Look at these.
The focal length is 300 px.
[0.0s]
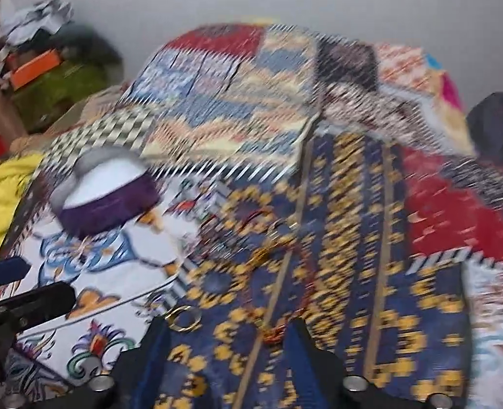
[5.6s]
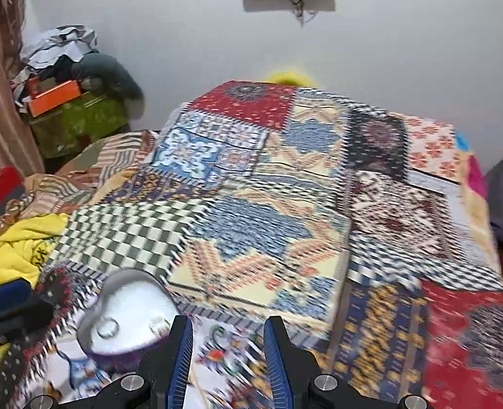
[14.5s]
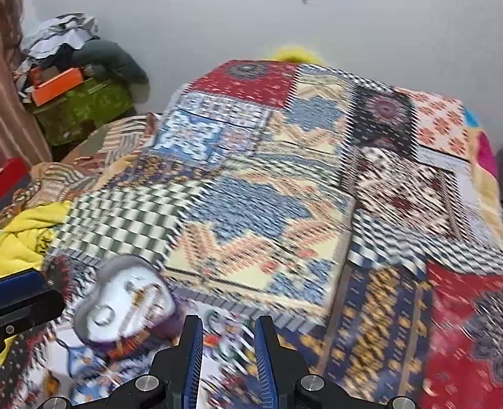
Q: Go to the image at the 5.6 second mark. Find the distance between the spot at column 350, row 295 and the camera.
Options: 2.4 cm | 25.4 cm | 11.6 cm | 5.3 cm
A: 25.4 cm
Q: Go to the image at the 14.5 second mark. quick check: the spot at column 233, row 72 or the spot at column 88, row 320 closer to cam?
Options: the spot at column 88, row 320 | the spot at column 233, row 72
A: the spot at column 88, row 320
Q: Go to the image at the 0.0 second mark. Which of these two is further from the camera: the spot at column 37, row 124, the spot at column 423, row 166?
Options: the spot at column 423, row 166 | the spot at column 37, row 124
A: the spot at column 37, row 124
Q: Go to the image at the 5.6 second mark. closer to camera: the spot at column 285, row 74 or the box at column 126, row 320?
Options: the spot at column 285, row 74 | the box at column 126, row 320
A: the box at column 126, row 320
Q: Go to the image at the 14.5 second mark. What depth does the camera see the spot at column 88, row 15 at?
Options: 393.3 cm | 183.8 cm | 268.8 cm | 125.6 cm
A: 125.6 cm
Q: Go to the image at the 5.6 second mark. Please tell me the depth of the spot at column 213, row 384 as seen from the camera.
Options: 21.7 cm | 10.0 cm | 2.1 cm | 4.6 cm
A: 21.7 cm
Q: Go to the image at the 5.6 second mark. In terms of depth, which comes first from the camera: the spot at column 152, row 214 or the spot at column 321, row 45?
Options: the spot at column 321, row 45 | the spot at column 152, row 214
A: the spot at column 152, row 214
